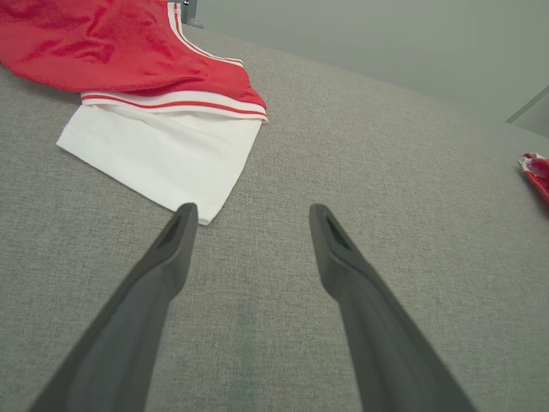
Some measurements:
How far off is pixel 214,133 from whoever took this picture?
8.4 inches

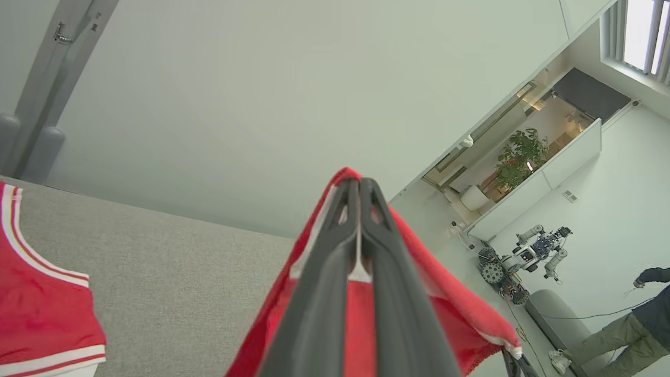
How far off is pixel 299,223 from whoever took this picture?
39.0 inches

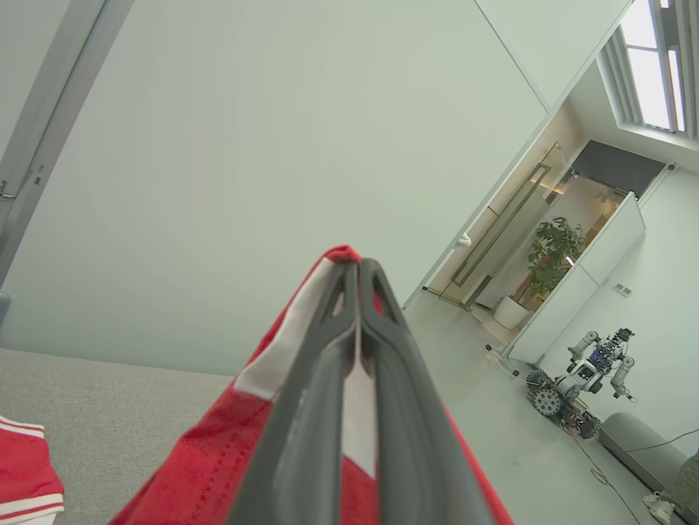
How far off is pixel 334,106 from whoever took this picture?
27.4 inches

